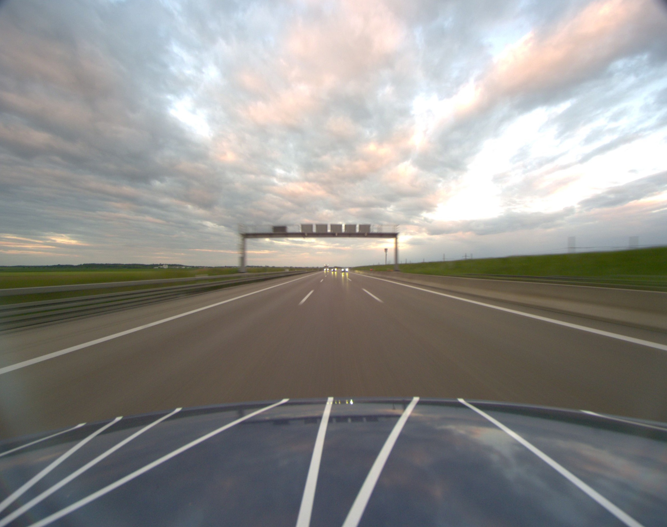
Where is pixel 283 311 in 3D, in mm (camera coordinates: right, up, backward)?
(-1952, -1871, -9779)

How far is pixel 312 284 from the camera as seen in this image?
24.5 metres

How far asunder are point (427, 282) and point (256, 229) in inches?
891

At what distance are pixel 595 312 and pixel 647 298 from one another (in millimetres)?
978

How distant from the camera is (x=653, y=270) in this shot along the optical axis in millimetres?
23520

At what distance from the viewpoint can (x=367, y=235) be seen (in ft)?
106

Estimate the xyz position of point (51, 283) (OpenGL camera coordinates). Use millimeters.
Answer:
(-12558, -879, -11152)

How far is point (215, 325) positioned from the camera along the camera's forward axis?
7615 millimetres

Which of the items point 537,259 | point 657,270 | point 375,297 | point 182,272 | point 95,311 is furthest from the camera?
point 537,259

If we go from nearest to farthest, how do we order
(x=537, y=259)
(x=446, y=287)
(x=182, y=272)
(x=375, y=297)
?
(x=375, y=297) < (x=446, y=287) < (x=182, y=272) < (x=537, y=259)

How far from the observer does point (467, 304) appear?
10.7 meters

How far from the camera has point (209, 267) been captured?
26839 millimetres

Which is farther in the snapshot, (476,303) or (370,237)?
(370,237)

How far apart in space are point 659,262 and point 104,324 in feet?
137

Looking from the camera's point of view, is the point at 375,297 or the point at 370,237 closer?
the point at 375,297

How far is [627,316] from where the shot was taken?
19.8 ft

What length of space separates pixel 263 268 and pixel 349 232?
19.2m

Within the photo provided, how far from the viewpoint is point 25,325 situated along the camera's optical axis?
23.2 ft

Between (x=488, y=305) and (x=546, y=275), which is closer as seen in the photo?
(x=488, y=305)

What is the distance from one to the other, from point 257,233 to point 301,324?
26.6 metres

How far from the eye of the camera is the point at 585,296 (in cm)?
705

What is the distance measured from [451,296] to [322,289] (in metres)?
9.05

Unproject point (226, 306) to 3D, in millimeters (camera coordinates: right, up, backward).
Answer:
(-4911, -1972, -11514)
